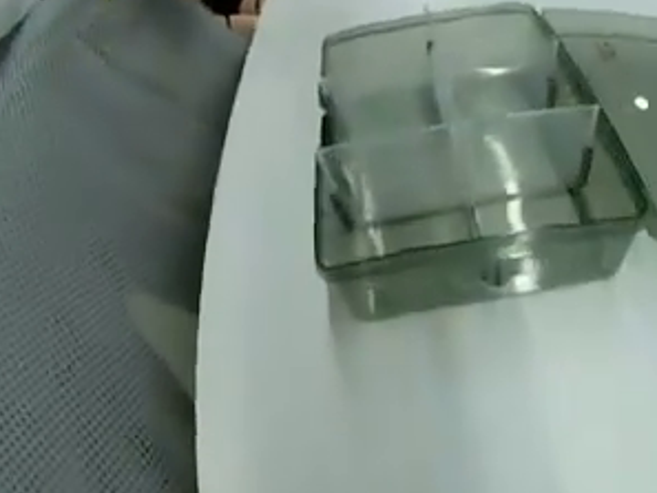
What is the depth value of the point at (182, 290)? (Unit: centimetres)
25.0
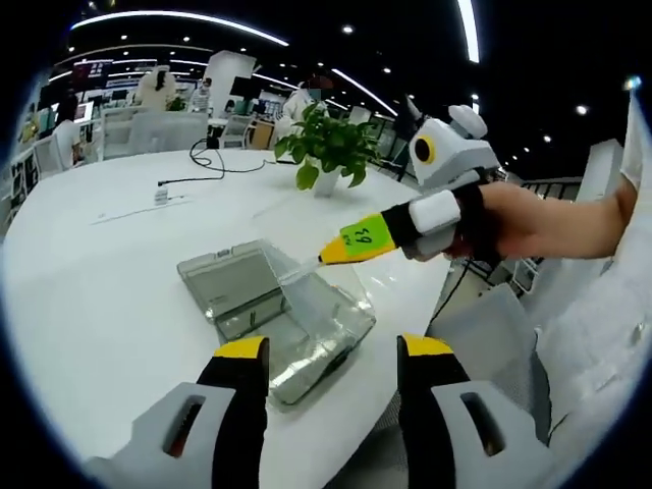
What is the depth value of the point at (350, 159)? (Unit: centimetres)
65.0
